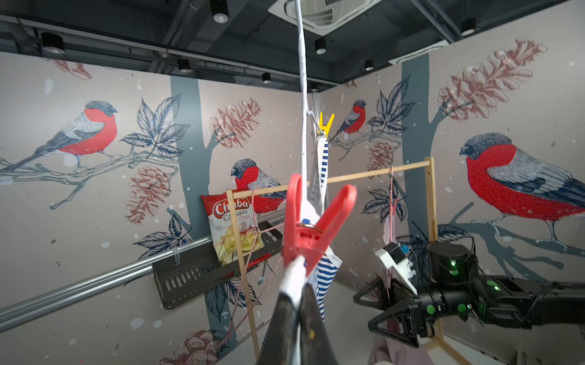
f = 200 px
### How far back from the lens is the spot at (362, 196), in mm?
967

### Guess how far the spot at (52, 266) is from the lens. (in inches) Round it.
20

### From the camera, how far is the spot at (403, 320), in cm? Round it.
36

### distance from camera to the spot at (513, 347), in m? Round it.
0.66

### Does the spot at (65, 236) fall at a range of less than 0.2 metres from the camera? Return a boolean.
false

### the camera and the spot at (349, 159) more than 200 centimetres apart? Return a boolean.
false

